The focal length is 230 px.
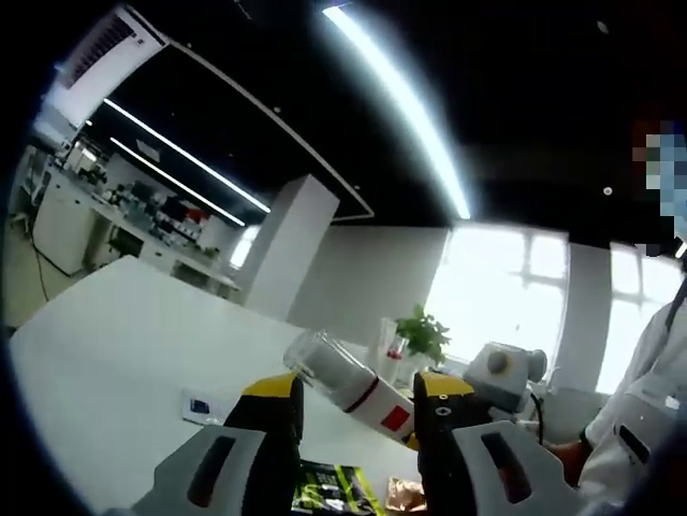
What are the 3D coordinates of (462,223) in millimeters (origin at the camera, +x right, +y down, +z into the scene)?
(1491, -663, 2843)

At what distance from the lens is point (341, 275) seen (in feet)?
11.803

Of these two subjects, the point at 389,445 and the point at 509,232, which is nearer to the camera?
the point at 389,445

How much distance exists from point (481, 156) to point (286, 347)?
2.525 metres

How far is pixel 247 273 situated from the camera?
2.851 m

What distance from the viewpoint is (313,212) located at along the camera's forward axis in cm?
316.5

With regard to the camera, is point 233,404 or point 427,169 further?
point 427,169

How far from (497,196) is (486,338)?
5.689 feet

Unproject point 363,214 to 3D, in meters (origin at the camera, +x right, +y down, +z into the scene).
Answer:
(0.156, -0.942, 3.707)

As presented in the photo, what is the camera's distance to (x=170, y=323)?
0.309 meters

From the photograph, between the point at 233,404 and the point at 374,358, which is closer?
the point at 233,404

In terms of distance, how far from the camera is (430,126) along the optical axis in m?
1.545

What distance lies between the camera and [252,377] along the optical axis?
1.002ft

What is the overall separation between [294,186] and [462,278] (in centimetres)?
262.6

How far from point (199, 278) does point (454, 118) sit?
337.1 cm

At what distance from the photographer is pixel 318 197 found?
3170 mm

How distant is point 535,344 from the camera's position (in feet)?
5.756
